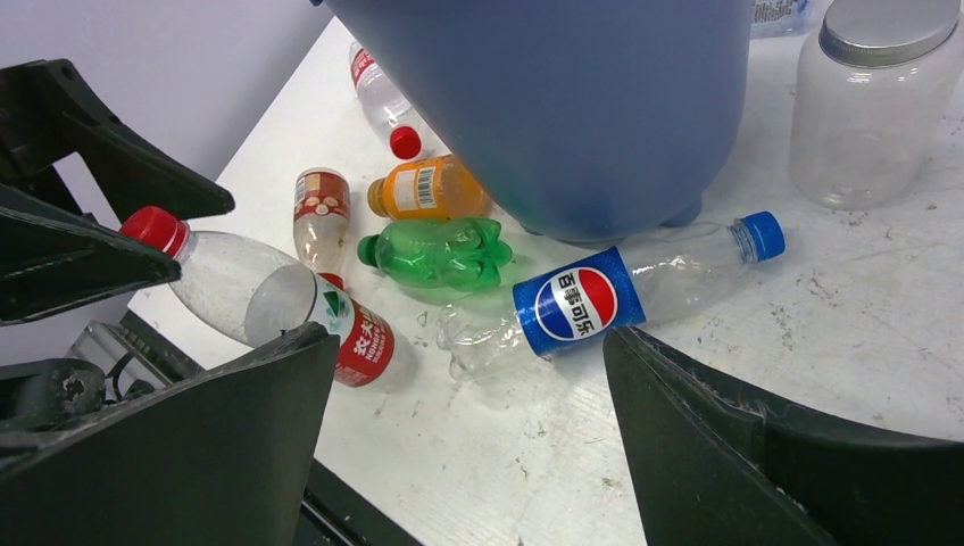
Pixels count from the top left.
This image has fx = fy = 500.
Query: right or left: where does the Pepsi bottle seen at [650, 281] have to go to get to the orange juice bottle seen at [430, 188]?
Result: left
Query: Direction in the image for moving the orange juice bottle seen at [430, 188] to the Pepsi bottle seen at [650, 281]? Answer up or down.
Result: down
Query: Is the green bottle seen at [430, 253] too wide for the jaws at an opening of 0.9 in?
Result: yes
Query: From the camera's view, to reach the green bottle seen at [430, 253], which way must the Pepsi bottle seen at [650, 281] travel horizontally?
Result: left
